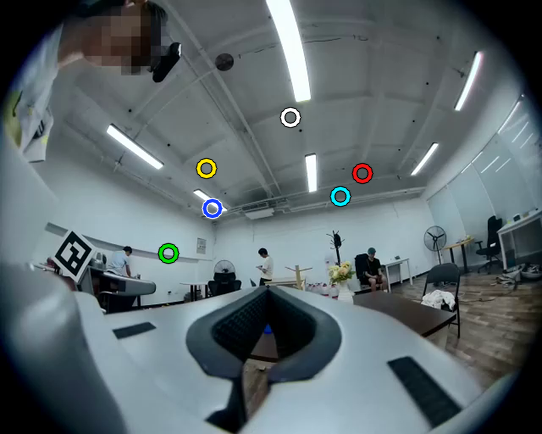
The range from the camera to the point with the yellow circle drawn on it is 9 ft.
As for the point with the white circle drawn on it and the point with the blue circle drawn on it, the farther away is the point with the blue circle drawn on it.
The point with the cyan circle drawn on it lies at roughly 12 ft from the camera.
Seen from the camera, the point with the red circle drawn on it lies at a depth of 12 ft.
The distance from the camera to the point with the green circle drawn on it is 10 ft.
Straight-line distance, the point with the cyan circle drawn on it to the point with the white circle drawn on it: 9 ft.
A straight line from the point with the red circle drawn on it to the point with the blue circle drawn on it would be 17 ft long.
